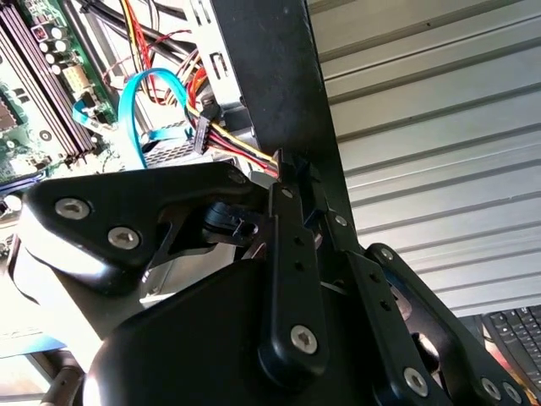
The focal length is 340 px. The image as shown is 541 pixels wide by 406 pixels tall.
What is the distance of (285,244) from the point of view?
3.51 inches

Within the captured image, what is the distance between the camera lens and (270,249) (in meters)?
0.09

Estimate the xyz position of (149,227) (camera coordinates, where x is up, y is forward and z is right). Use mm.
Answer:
(-6, 79, -28)

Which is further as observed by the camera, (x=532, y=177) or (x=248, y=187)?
(x=532, y=177)

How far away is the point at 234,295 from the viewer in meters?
0.08

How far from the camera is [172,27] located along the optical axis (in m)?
0.28

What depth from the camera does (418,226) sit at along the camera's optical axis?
38.3cm

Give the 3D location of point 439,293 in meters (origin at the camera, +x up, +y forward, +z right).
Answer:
(-0.120, 0.433, 0.221)

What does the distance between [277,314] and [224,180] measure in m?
0.05

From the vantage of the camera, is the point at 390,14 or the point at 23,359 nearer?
the point at 390,14

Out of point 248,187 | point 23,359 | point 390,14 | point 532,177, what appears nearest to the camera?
point 248,187

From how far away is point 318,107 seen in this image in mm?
146

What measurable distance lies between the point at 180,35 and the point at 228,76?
125mm

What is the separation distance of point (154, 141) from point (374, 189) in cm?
23.0

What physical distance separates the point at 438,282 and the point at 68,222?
450 millimetres

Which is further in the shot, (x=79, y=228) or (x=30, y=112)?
(x=30, y=112)

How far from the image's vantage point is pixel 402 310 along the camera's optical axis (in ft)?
0.36

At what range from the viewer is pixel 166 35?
0.23 metres

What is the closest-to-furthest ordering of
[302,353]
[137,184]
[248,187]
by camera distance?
[302,353]
[137,184]
[248,187]

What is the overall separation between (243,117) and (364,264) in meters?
0.09

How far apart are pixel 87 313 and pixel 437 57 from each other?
1.073 ft

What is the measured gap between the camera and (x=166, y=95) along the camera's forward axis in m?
0.26

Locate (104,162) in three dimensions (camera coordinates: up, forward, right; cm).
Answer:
(3.9, 33.6, -16.7)
